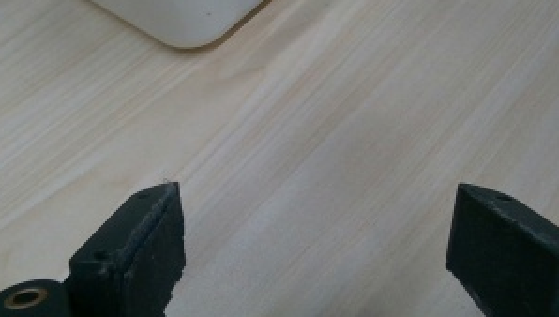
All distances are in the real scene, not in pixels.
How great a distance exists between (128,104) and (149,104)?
0.010m

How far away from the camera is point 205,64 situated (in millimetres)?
203

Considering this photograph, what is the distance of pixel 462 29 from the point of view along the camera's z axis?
199 mm

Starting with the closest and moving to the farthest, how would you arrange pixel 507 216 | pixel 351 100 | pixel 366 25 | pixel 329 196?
pixel 507 216, pixel 329 196, pixel 351 100, pixel 366 25

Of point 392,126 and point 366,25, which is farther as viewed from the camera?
point 366,25

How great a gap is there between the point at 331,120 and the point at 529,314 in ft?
0.384

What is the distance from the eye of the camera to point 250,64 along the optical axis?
0.200 m

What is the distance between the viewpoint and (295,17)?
8.46 inches

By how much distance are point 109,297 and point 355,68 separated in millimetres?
156

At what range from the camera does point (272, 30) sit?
211mm

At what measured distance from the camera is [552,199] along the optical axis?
0.149m

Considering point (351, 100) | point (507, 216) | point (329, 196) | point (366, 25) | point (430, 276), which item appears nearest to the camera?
point (507, 216)

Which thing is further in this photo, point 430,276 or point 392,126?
point 392,126

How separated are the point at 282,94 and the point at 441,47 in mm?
79

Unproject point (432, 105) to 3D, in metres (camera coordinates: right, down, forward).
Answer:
(0.066, -0.022, 0.177)

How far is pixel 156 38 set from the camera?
0.206 metres

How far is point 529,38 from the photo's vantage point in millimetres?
192

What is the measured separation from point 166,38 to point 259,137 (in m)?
0.072

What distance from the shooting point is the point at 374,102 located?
18.1 centimetres

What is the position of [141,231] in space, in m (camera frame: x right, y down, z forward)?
(-0.026, 0.014, 0.076)

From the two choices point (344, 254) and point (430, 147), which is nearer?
point (344, 254)

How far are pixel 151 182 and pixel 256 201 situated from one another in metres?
0.046

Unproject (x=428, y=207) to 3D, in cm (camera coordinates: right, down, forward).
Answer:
(5.6, 1.8, 15.2)
